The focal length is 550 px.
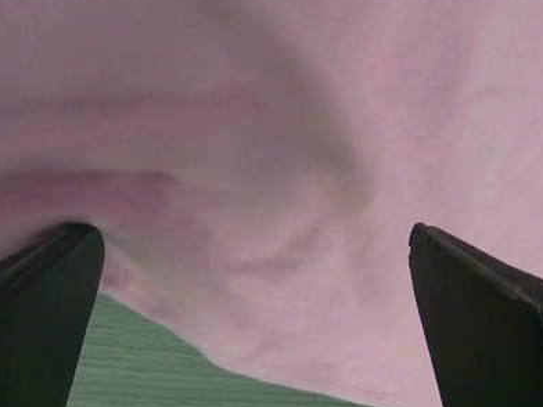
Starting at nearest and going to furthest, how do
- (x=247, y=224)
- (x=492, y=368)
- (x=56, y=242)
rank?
(x=492, y=368), (x=56, y=242), (x=247, y=224)

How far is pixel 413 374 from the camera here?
0.24 meters

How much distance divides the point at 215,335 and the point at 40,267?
8.3cm

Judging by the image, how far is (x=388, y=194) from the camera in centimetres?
19.0

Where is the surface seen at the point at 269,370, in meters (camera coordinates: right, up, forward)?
(-0.001, -0.060, 0.199)

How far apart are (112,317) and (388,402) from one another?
0.13m

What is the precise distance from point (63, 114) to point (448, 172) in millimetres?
132

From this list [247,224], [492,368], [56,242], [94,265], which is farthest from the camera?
[247,224]

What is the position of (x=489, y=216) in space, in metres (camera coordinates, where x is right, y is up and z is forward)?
(0.086, -0.005, 0.215)

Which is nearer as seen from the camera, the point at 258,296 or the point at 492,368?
the point at 492,368

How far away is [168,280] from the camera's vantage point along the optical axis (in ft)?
0.55

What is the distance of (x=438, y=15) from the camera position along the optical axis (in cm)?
16.8

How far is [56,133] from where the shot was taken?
0.444ft

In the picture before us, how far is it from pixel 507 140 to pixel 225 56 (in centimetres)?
11.8

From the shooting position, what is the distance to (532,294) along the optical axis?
0.314 ft

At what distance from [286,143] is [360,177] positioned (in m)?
0.03

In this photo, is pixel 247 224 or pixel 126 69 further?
pixel 247 224

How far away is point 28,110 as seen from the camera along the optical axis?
0.13 metres

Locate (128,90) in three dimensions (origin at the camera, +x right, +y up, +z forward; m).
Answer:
(-0.037, 0.029, 0.138)

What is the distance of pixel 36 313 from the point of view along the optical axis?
0.360 feet

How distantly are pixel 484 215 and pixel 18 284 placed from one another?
17.3cm

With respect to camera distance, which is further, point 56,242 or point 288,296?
point 288,296

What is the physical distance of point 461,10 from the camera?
17.1 cm
